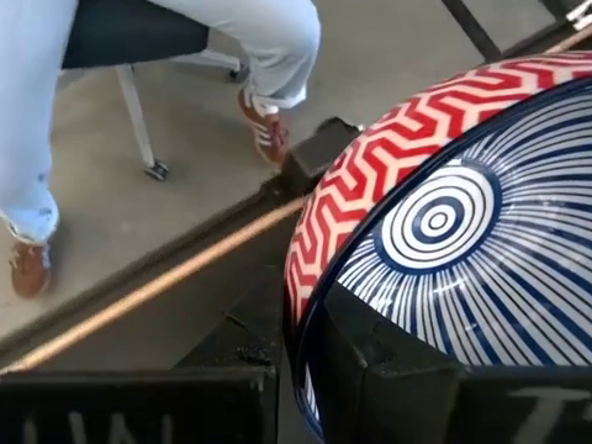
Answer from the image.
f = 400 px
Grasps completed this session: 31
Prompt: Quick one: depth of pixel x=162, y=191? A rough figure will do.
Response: 108 cm.

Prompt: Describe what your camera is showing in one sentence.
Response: My gripper is at the rim of a patterned bowl near the edge of a dark surface, with a seated person's legs and a wheeled chair in the background.

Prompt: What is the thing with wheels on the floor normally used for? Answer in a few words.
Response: Sitting on

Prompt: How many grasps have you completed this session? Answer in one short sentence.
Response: I have completed 31 grasps this session.

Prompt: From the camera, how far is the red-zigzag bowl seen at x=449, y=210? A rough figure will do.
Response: 12 cm.

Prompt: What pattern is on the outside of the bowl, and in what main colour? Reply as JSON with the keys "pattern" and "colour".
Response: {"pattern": "zigzag", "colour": "red"}

